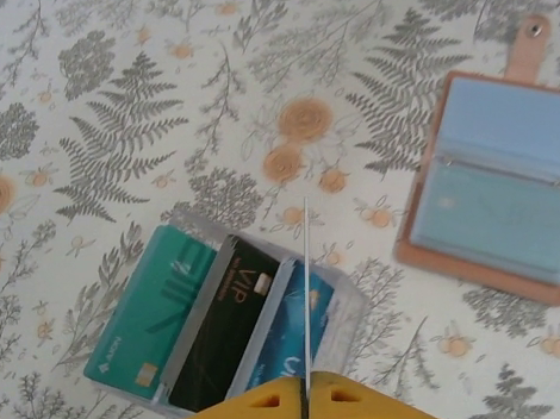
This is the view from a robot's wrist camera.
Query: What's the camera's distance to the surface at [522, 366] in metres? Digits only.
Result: 0.266
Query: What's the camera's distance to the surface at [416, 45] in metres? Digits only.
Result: 0.375
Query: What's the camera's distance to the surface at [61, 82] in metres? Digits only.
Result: 0.411
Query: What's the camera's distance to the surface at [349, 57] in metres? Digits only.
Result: 0.379
